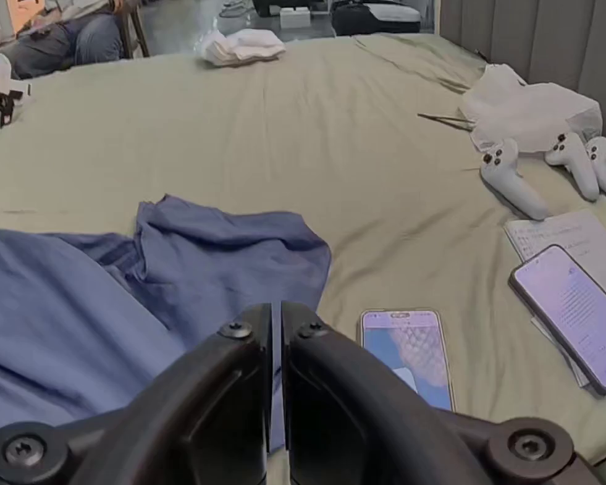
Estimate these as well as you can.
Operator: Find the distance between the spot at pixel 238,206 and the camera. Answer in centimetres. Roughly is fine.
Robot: 42 centimetres, roughly.
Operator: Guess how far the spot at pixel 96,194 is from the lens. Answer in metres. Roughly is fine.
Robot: 0.44 metres, roughly.
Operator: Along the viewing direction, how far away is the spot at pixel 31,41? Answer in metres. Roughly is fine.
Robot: Looks like 1.00 metres.
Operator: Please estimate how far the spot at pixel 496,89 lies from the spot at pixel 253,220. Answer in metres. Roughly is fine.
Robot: I get 0.50 metres.
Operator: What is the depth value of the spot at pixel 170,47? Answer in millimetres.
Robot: Maybe 2943 millimetres.
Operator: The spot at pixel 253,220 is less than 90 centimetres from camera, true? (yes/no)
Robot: Yes
